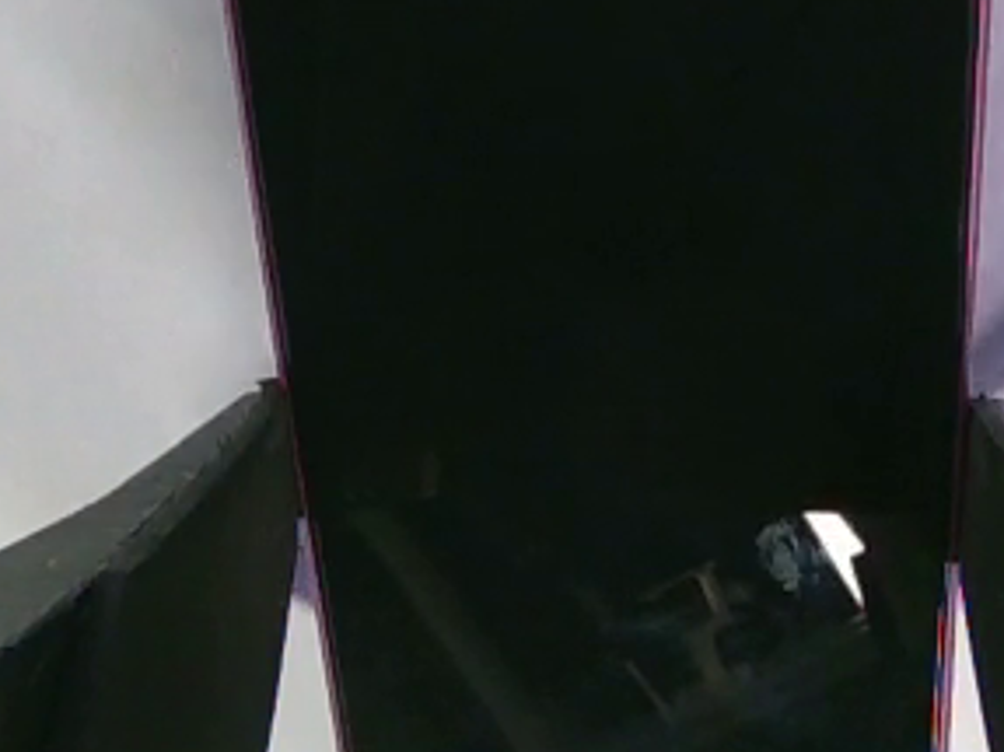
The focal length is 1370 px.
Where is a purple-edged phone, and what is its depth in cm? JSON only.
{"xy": [610, 106], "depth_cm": 12.7}
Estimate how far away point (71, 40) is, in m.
0.169
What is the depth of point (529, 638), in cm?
14.9
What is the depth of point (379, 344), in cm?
13.8
